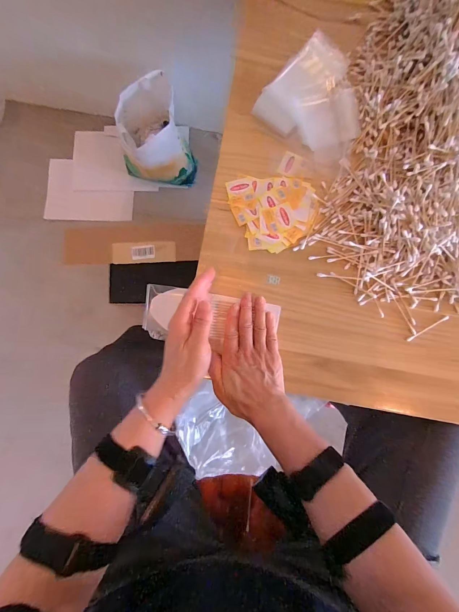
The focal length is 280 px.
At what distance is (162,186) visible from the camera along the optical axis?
3.668 ft

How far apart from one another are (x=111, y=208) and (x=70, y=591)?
45.30 inches

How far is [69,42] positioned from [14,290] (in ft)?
4.464

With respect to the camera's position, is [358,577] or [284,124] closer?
[358,577]

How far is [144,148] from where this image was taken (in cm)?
84.1

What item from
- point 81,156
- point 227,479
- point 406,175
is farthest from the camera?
point 81,156

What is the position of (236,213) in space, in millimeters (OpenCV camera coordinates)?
(10, -145, 439)

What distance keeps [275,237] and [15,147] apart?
1.741 meters

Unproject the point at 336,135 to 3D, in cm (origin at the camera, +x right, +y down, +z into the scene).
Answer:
(16.9, -27.0, 44.2)

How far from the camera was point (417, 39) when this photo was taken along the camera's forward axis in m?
0.418

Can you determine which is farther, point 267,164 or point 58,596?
point 267,164

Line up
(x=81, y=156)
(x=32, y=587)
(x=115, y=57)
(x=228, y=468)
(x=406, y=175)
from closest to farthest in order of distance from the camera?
(x=32, y=587) → (x=406, y=175) → (x=228, y=468) → (x=81, y=156) → (x=115, y=57)

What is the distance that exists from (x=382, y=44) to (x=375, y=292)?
16.06 inches

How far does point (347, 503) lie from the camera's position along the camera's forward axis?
0.294 m

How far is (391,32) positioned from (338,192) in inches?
10.90

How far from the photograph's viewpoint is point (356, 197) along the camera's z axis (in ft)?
1.422

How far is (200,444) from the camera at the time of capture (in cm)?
76.9

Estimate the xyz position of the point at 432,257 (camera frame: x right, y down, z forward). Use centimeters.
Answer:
(31.0, -7.5, 42.8)

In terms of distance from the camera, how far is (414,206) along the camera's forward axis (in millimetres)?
398

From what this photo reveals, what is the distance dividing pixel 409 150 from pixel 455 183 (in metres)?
0.083

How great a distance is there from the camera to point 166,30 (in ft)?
4.304

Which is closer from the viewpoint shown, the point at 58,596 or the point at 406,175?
the point at 58,596

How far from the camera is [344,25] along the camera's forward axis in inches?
18.67
